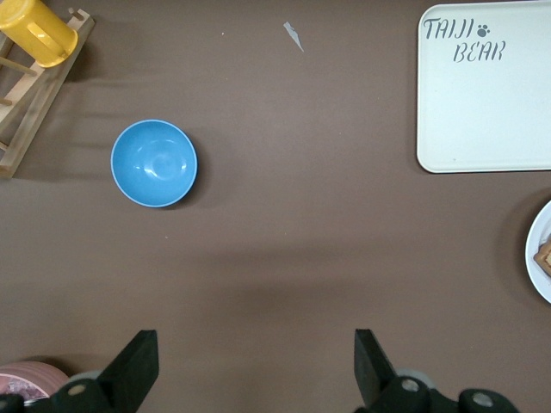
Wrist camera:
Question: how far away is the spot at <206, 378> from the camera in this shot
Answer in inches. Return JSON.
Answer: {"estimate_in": 23.4}

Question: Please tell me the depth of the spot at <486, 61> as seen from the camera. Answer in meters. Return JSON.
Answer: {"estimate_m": 0.535}

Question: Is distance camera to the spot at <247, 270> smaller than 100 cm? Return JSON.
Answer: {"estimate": true}

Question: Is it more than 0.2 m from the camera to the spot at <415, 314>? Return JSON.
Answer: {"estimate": true}

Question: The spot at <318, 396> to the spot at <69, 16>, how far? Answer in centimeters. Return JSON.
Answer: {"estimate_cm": 77.3}

